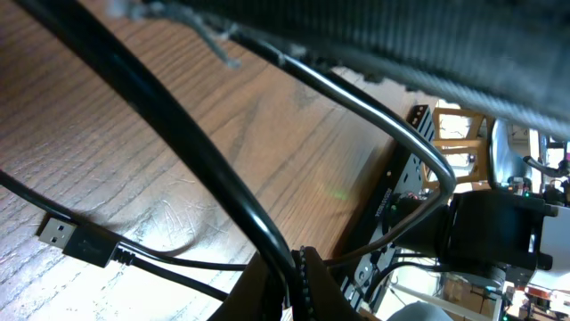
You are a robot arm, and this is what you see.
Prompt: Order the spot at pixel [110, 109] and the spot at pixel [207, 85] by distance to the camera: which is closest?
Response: spot at pixel [110, 109]

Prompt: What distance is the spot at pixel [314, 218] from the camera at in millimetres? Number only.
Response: 298

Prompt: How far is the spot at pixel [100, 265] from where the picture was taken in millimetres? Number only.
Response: 155

